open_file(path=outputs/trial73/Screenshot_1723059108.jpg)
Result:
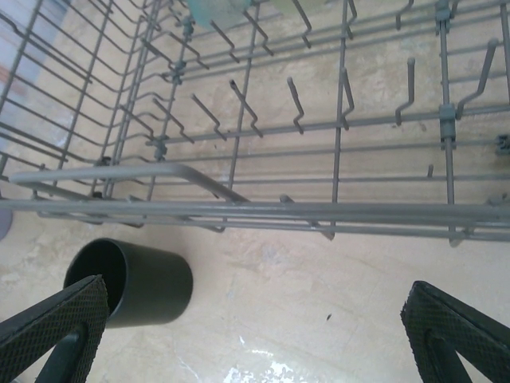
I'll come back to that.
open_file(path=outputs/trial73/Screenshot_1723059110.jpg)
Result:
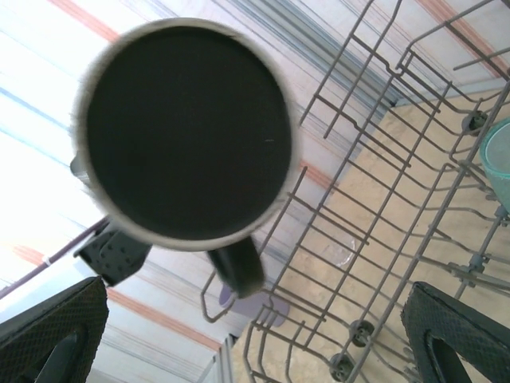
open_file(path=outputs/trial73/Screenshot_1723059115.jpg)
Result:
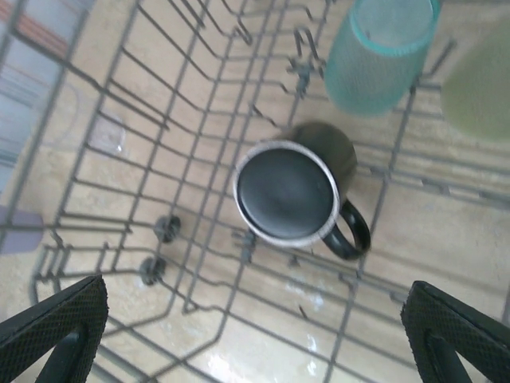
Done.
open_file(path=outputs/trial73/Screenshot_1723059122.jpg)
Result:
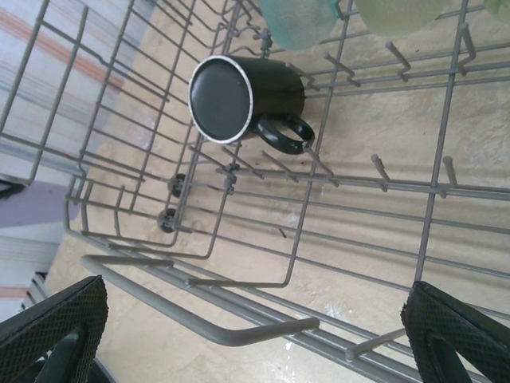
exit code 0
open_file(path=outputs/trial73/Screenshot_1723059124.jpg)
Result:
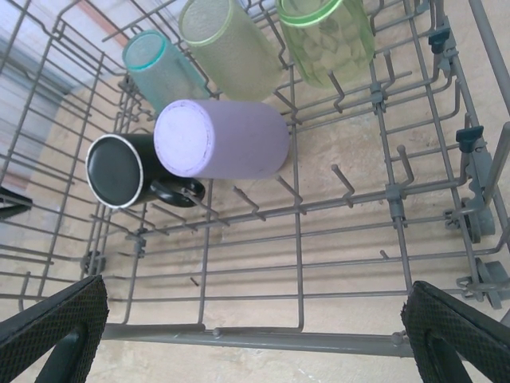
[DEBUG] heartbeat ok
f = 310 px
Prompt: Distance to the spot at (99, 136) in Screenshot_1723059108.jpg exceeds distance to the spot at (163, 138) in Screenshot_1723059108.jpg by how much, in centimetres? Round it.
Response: Just about 12 cm.

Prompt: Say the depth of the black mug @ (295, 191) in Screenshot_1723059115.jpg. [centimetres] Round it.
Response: Around 22 cm.

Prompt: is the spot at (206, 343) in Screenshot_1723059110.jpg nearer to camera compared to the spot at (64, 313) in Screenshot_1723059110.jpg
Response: No.

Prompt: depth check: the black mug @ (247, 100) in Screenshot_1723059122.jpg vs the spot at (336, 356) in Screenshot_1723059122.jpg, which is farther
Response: My answer is the black mug @ (247, 100) in Screenshot_1723059122.jpg.

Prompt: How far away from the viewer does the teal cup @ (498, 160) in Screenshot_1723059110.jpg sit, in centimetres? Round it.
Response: Estimated at 22 cm.

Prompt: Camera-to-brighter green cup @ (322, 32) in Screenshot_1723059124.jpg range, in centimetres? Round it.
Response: 26 cm from the camera.

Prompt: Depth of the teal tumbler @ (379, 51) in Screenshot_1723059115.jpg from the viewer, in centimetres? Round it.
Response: Roughly 20 cm.

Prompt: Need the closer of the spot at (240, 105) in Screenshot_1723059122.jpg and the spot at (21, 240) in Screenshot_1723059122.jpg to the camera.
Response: The spot at (240, 105) in Screenshot_1723059122.jpg is in front.

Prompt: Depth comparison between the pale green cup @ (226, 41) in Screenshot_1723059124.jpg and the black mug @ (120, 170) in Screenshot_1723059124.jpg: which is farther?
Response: My answer is the black mug.

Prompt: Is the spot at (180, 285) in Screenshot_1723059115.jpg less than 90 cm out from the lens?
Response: Yes.

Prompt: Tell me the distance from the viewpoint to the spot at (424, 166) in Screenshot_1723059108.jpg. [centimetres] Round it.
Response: That's 28 cm.

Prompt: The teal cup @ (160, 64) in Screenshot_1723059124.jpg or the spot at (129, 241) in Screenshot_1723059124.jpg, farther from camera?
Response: The spot at (129, 241) in Screenshot_1723059124.jpg lies farther out.

